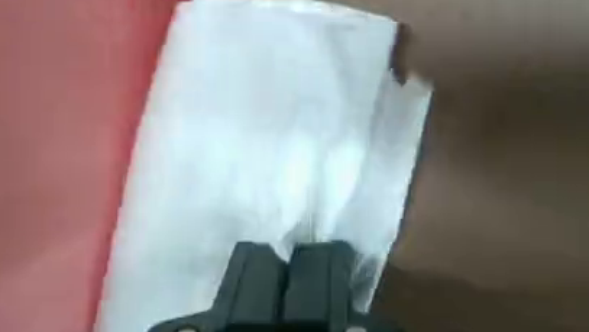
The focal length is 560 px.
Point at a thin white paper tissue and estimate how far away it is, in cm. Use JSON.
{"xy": [281, 128], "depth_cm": 16.3}
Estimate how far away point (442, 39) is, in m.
0.15
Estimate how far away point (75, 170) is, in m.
0.15
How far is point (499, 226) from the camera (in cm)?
15.2
